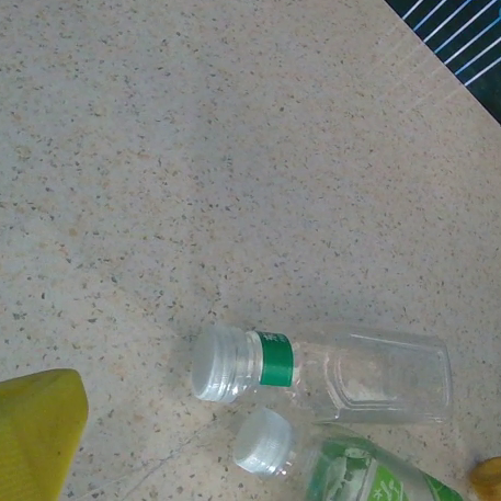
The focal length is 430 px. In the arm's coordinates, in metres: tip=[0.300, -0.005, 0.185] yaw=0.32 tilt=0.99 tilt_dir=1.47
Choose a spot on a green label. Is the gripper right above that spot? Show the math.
Green label: pixel (277, 352)
Going straight down, the gripper lands at: (127, 404)
Error right in the image: about 0.067 m
Error up in the image: about 0.028 m
Image right, in the arm's axes = (cos(yaw), sin(yaw)) = (cos(0.32), sin(0.32)) = (0.949, 0.315)
Image up, in the arm's axes = (-sin(yaw), cos(yaw)) = (-0.315, 0.949)
Move = error right * image right + error up * image up = 0.067 * (0.949, 0.315) + 0.028 * (-0.315, 0.949) = (0.055, 0.048) m
New position = tip + move = (0.300, -0.005) + (0.055, 0.048) = (0.355, 0.043) m
Distance to move = sqrt(0.055^2 + 0.048^2) = 0.073 m
Lined up (within 0.02 m)? 0.073 >= 0.02, so no
